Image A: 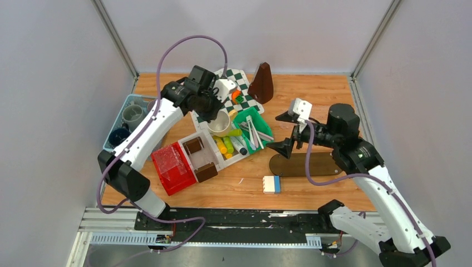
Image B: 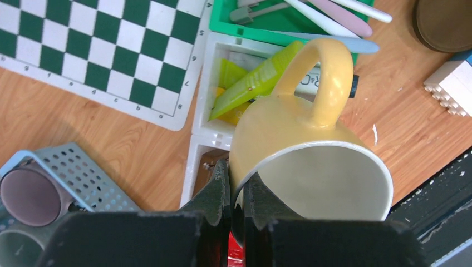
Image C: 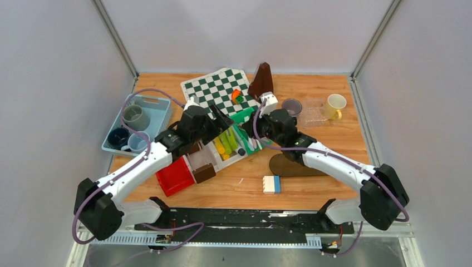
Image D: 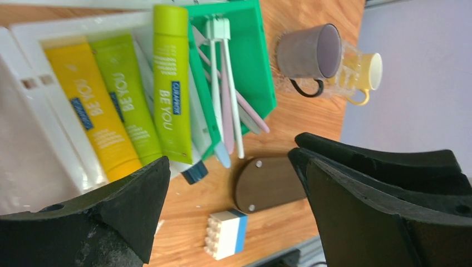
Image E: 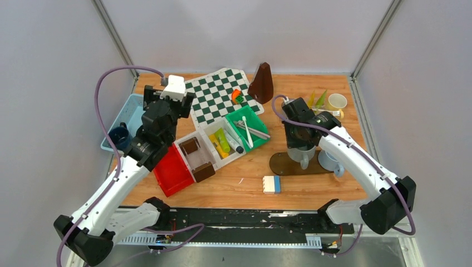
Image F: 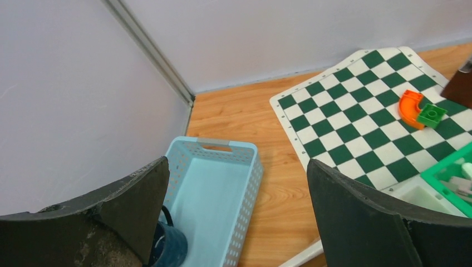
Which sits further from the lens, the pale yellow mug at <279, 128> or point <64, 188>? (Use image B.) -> Point <64, 188>
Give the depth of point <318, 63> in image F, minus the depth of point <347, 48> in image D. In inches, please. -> 6.4 inches
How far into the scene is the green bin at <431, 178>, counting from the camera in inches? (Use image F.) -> Roughly 12.9 inches
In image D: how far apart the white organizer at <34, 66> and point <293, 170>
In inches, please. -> Roughly 17.3 inches
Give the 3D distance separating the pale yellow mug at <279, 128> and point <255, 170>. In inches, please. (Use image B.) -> Roughly 0.9 inches
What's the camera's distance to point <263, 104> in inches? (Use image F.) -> Roughly 24.3 inches
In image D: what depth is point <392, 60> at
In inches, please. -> Roughly 27.5 inches
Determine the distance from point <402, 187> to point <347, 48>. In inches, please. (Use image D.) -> Roughly 13.5 inches
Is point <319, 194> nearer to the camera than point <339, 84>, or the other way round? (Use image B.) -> Point <339, 84>
